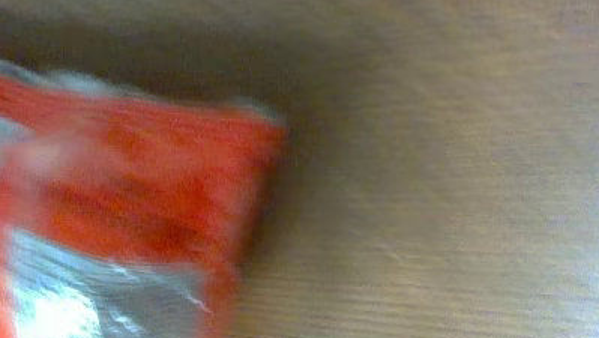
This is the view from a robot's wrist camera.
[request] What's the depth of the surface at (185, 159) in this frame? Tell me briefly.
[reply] About 9.3 centimeters from the camera.
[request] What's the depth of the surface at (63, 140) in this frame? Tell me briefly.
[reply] About 9.6 centimeters from the camera.
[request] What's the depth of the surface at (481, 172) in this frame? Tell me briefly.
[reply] About 9.7 centimeters from the camera.
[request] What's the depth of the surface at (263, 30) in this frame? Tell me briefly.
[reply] About 10.4 centimeters from the camera.
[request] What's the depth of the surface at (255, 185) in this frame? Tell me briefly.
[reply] About 11.4 centimeters from the camera.
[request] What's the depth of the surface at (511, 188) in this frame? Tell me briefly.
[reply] About 9.6 centimeters from the camera.
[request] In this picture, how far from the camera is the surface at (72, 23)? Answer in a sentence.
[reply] I'd estimate 12.0 centimeters.
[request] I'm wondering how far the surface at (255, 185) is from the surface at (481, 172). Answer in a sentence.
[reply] I'd say 4.8 centimeters.
